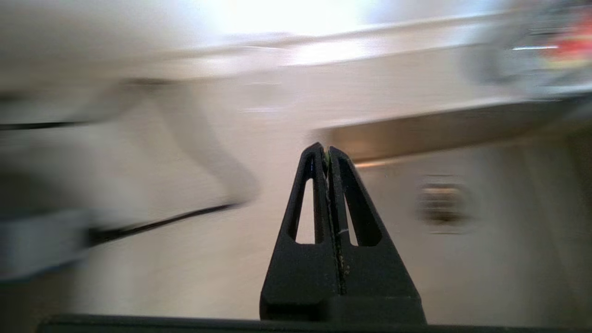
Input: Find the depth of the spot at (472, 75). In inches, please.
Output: 16.9 in
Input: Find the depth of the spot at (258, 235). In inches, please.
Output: 14.3 in
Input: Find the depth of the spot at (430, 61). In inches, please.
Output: 17.0 in
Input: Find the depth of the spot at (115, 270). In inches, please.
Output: 13.5 in
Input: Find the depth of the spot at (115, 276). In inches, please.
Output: 13.4 in
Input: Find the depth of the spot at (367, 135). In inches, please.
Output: 16.2 in
